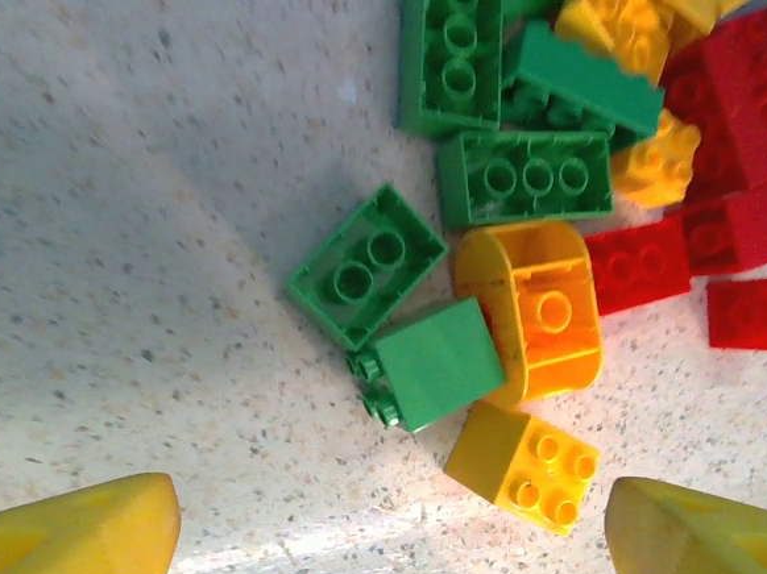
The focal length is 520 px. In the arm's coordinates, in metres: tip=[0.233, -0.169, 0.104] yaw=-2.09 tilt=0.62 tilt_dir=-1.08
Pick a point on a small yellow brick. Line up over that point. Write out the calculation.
Small yellow brick: pixel (522, 464)
Spot straight below the gripper: (298, 422)
Error right in the picture ≈ 0.066 m
Error up in the picture ≈ -0.011 m
Picture right, in the arm's axes = (cos(yaw), sin(yaw)) = (cos(-2.09), sin(-2.09)) = (-0.496, -0.868)
Picture up, in the arm's axes = (-sin(yaw), cos(yaw)) = (0.868, -0.496)
Move = error right * picture right + error up * picture up = 0.066 * (-0.496, -0.868) + (-0.011) * (0.868, -0.496) = (-0.042, -0.052) m
New position = tip + move = (0.233, -0.169) + (-0.042, -0.052) = (0.191, -0.221) m
Distance to move = sqrt((-0.042)^2 + (-0.052)^2) = 0.067 m
Lined up before the move (within 0.02 m)? 0.067 >= 0.02, so no
